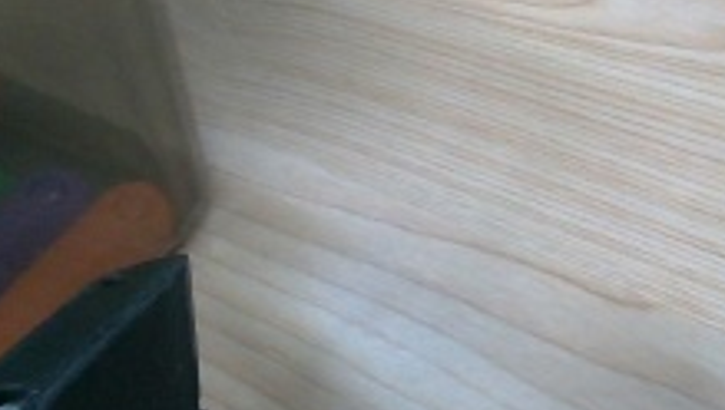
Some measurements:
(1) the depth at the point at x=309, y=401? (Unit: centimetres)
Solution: Close to 13.8 centimetres.
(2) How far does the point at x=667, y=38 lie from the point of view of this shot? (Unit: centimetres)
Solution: Roughly 19.6 centimetres from the viewpoint.
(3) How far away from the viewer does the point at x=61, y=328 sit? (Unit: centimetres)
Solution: Looks like 7.7 centimetres.
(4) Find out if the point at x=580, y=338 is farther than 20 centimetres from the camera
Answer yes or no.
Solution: no
